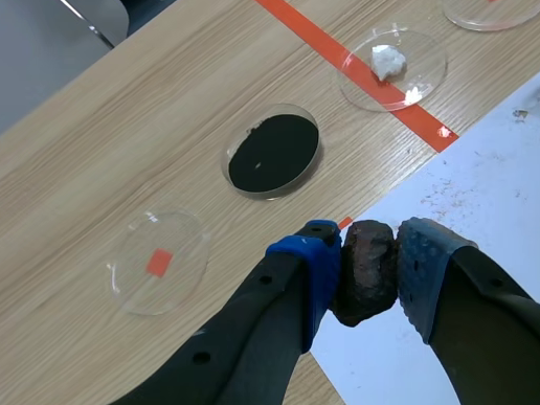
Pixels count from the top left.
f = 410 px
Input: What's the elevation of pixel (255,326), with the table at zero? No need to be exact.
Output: 19 cm.
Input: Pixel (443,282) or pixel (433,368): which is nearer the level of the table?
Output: Pixel (433,368).
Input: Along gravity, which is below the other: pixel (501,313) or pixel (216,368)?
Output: Pixel (501,313).
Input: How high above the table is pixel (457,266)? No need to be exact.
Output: 16 cm.
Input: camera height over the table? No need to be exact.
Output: 27 cm.
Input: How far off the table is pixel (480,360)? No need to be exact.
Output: 16 cm.
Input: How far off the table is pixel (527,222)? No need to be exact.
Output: 0 cm.
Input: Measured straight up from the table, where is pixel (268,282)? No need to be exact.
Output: 17 cm.
